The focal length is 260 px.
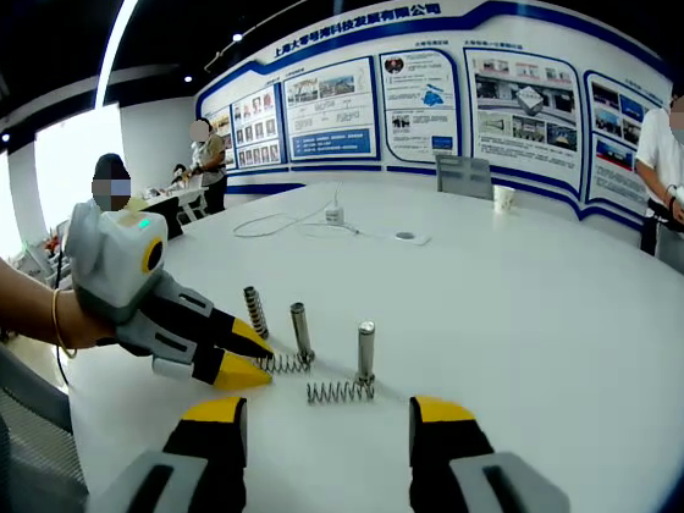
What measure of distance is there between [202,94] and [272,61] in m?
1.983

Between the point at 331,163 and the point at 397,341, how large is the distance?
8.540 ft

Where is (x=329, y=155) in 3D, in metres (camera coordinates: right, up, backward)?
(-0.126, 1.073, -2.579)

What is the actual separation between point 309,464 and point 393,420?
0.068m

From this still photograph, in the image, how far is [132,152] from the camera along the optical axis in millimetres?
2986

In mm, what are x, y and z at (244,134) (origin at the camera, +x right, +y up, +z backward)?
(-1351, 1767, -3195)

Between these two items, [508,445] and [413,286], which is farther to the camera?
[413,286]

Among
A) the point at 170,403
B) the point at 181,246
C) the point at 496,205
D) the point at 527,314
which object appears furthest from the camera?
the point at 496,205

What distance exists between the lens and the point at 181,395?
17.0 centimetres

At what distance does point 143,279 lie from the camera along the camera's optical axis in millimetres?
140

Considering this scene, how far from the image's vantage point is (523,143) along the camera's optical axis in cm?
146.0

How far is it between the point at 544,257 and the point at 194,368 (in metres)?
0.578

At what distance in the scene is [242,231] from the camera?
23.88 inches

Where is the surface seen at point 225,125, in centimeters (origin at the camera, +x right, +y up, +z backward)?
(-178.2, 210.7, -335.8)

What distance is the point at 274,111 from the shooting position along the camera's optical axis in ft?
8.952

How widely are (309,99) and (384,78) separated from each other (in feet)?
2.926

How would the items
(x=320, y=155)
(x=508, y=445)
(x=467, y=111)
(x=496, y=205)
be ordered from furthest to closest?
(x=320, y=155)
(x=467, y=111)
(x=496, y=205)
(x=508, y=445)

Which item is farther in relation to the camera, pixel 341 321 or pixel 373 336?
pixel 341 321

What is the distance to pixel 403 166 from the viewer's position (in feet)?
7.129

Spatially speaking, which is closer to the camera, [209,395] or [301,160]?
[209,395]

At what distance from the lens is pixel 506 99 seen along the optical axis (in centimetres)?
138.6

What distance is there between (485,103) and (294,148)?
2.097m

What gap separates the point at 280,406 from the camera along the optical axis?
0.171 m
